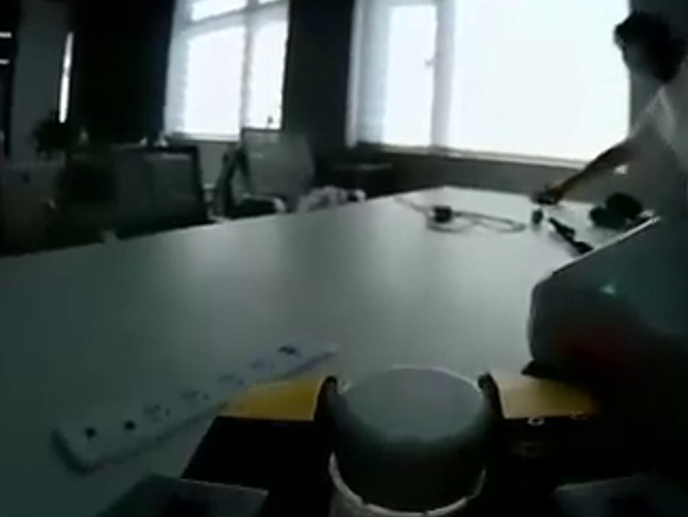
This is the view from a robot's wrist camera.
Looking through the camera, pixel (x=396, y=1) is about 2.52 m away.
The distance between the lens and pixel (x=263, y=58) is 3.32 m.
Relative to the camera, pixel (x=477, y=24) is deeper than pixel (x=66, y=441) by 1.97 m.
Pixel (x=41, y=113) appears at a camera distance of 4.27 m.
Along the camera's viewing axis, pixel (x=356, y=128) is 2.89 m out.
The distance from the camera to pixel (x=369, y=107) comes out to 2.81 m.
